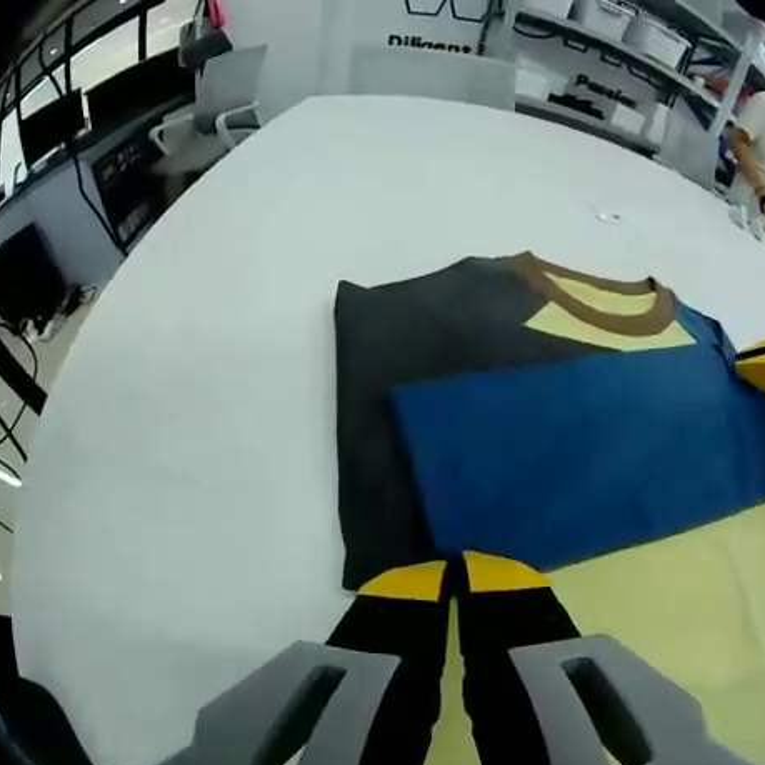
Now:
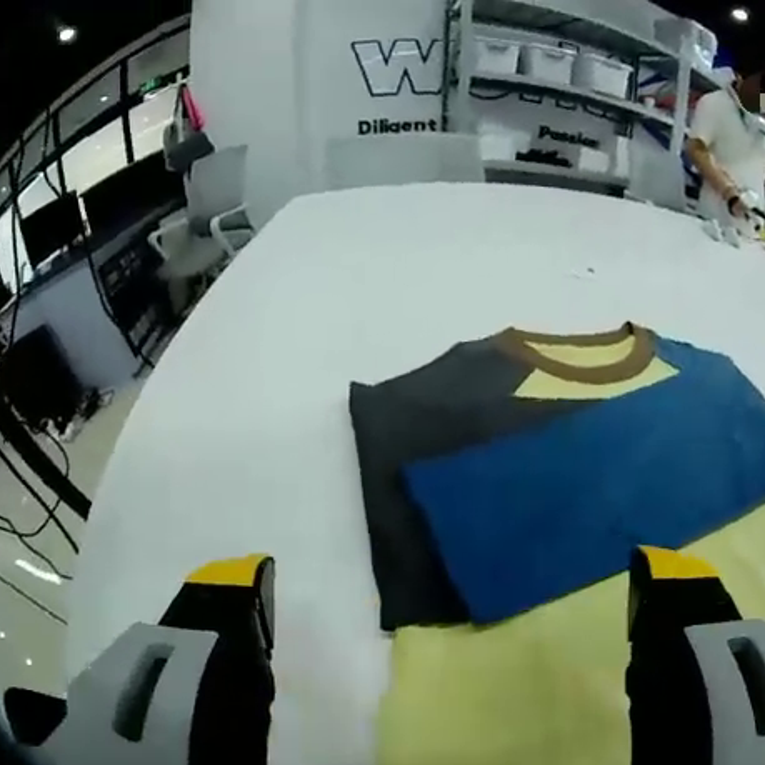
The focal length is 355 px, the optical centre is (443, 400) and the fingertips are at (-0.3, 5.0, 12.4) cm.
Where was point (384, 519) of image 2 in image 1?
[361, 448]
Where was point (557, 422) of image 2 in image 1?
[567, 365]
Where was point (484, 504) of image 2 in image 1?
[479, 444]
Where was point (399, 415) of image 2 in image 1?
[393, 325]
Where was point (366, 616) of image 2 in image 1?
[326, 563]
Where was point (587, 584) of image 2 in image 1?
[582, 557]
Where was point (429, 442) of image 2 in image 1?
[423, 361]
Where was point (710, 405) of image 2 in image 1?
[721, 386]
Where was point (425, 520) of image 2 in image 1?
[409, 453]
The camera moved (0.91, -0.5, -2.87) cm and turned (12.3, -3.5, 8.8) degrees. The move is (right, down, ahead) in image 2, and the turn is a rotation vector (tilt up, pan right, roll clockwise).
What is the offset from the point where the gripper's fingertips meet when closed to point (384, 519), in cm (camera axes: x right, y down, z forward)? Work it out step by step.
In image 1: (361, 448)
Lens distortion: too large to triangulate
Estimated depth ≈ 16.3 cm
Right of the camera ≈ -2.8 cm
Down from the camera ≈ 5.7 cm
Offset = (right, down, depth) − fingertips = (-2.8, 5.7, 16.3) − (-0.3, 5.0, 12.4) = (-2.5, 0.7, 3.9) cm
Between the fingers? no
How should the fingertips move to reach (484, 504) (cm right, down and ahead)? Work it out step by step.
In image 1: (479, 444)
Lens distortion: small
Without the rotation = (479, 444) rotated by (-12.3, 3.5, -8.8) degrees = (516, 517)
Shift in x = 516 − 484 = 32 px
Pixels from centre = 516 − 443 = 73 px
Depth = (focal length × move right − pixels from centre × move ahead) ÷ shift = (355 × 0.91 − 73 × (-2.87)) ÷ 32 = (323.05 − (-209.51)) ÷ 32 = 532.56 ÷ 32 = 16.6 cm
Right of the camera ≈ 2.0 cm
Down from the camera ≈ 5.1 cm
Offset = (right, down, depth) − fingertips = (2.0, 5.1, 16.6) − (-0.3, 5.0, 12.4) = (2.3, 0.1, 4.2) cm
Between the fingers? no
